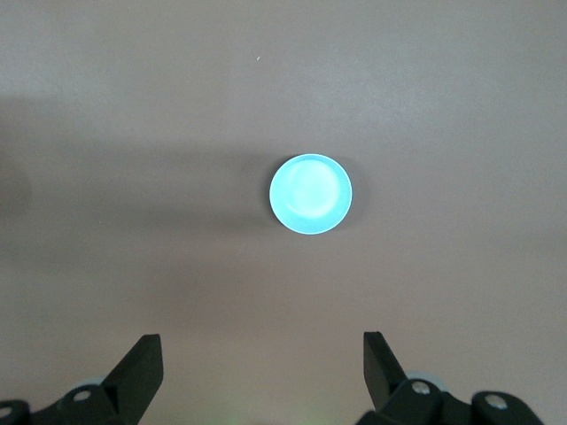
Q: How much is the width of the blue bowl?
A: 12.3 centimeters
